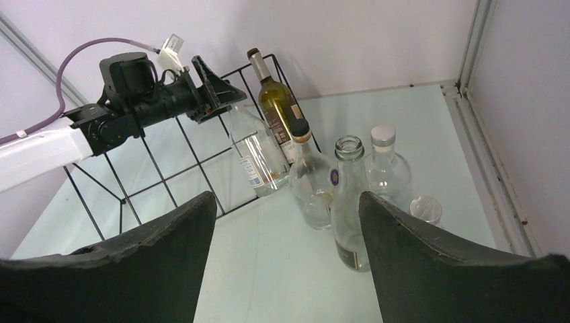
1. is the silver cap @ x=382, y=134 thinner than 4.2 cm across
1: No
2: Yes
2
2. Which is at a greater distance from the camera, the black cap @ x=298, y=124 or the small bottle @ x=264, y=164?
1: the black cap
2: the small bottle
2
